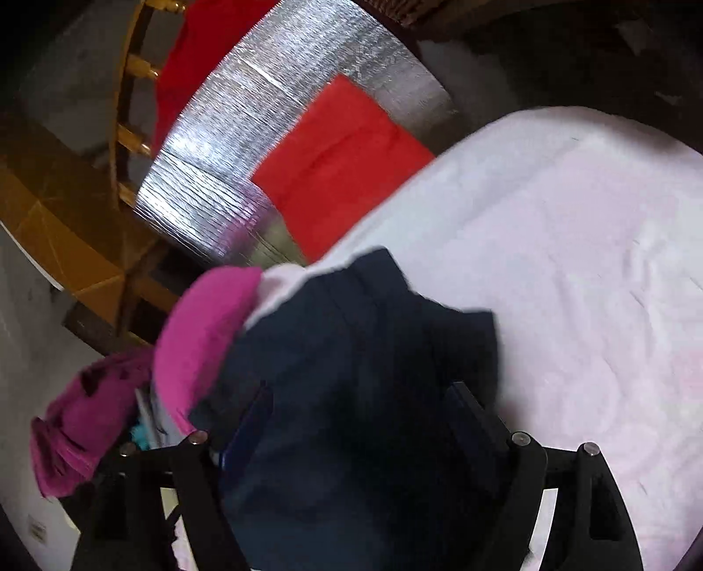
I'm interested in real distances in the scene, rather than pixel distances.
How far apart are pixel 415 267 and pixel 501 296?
0.434ft

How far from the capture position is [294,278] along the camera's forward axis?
0.593 meters

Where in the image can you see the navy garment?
[351, 395]

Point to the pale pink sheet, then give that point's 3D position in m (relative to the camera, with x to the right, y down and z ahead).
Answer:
[571,286], at (0.173, -0.019, 0.165)

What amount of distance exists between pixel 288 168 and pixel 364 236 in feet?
1.227

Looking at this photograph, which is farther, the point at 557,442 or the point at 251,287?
the point at 251,287

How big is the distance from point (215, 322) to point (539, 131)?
26.40 inches

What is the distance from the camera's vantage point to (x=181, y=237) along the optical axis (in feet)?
2.826

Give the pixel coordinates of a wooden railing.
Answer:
(124, 108)

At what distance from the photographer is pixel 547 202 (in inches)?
8.48

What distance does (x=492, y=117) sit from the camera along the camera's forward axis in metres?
0.605

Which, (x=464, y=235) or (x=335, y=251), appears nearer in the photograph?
(x=464, y=235)

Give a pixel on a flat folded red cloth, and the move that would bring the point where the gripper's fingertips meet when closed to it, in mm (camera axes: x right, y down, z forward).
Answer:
[338, 167], offset (-43, -380, 456)

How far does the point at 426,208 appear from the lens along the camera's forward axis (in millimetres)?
385

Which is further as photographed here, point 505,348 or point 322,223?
point 322,223

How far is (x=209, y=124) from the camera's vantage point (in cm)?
59.9

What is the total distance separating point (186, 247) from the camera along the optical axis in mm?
895

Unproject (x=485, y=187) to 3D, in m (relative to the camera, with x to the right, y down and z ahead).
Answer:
(0.174, -0.164, 0.306)

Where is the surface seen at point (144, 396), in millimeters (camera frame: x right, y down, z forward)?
(-687, 284, 642)

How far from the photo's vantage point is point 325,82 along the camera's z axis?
1.843 feet

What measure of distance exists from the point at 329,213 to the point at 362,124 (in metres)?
0.247
